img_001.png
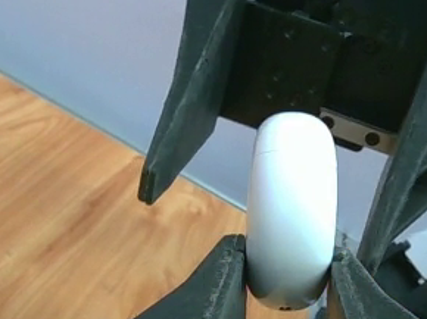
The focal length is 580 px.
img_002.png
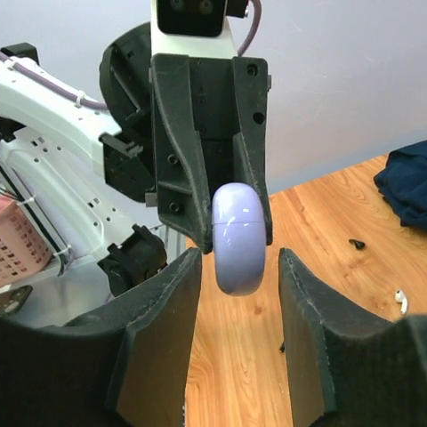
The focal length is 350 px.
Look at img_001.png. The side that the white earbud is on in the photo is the right.
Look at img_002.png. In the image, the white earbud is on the right.
